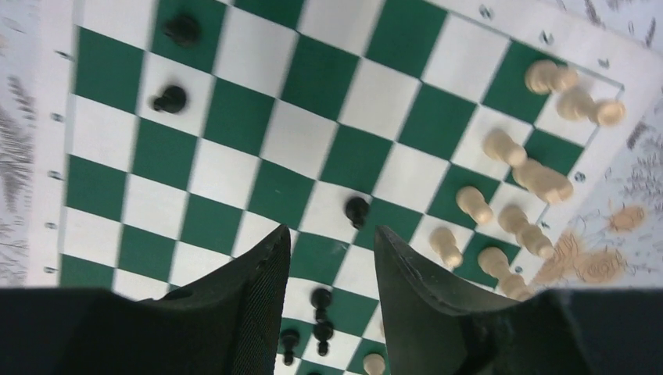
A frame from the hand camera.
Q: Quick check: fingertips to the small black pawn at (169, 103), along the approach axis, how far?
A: around 6.9cm
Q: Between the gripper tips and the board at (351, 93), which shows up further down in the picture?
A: the gripper tips
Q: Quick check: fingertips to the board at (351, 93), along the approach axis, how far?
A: around 8.3cm
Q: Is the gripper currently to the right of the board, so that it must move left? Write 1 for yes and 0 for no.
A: 0
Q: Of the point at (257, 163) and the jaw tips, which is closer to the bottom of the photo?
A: the jaw tips
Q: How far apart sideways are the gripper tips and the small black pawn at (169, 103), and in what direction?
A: left by 8.7cm
